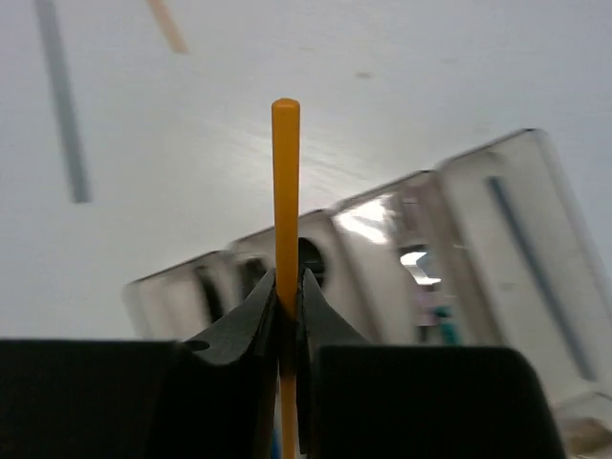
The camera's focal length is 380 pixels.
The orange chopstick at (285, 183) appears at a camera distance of 9 centimeters.
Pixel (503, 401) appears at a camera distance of 3 centimeters.
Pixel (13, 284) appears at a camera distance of 34 centimeters.
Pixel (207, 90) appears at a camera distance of 33 centimeters.
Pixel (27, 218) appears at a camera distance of 34 centimeters.
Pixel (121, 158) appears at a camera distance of 34 centimeters.
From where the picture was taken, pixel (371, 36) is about 32 centimeters away.
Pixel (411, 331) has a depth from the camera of 31 centimeters.
